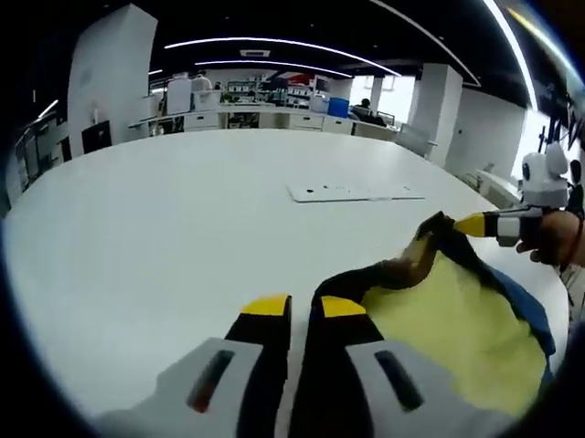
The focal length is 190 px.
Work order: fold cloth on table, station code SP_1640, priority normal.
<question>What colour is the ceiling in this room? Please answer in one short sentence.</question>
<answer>The ceiling is black.</answer>
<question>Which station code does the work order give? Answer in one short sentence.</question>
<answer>The station code is SP_1640.</answer>
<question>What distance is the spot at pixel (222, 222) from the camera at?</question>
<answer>Approx. 214mm.</answer>
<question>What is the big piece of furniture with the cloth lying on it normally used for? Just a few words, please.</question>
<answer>Working or placing things on</answer>
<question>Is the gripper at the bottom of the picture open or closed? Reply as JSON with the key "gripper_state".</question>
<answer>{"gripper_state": "open"}</answer>
